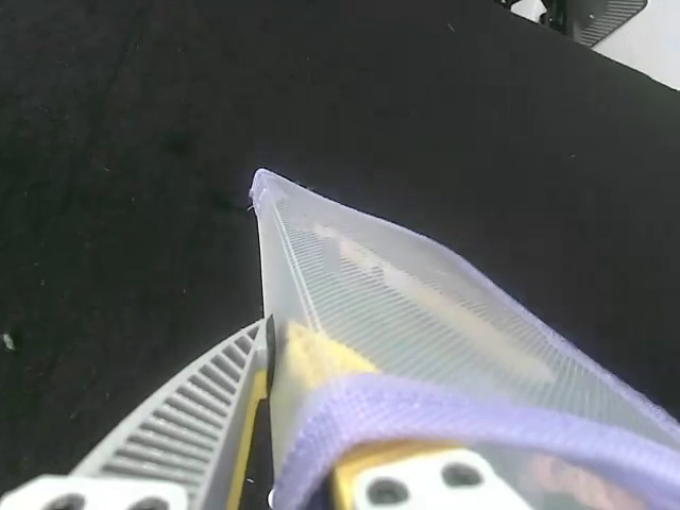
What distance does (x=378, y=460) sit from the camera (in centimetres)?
8.5

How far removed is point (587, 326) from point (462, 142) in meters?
0.15

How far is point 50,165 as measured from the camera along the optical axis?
25.7 centimetres

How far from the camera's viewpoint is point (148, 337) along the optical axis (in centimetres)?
25.0

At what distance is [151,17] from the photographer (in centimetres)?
29.3

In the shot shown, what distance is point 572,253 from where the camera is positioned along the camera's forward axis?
341mm

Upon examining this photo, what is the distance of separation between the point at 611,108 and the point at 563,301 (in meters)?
0.17

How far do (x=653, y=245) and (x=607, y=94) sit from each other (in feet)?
0.41

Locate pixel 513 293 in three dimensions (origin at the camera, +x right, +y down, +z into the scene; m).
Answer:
(0.123, 0.030, 0.320)

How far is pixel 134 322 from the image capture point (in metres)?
0.25

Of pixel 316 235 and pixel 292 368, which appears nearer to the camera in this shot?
pixel 292 368

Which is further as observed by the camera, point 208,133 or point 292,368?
point 208,133

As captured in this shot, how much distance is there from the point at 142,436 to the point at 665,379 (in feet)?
1.22

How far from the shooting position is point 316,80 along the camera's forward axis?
31.6 centimetres

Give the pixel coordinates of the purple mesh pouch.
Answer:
(425, 320)

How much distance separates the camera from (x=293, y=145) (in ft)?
0.99

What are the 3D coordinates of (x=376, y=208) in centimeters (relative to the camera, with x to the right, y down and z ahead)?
(3.2, -2.5, 30.7)

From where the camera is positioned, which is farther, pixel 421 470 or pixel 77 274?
pixel 77 274
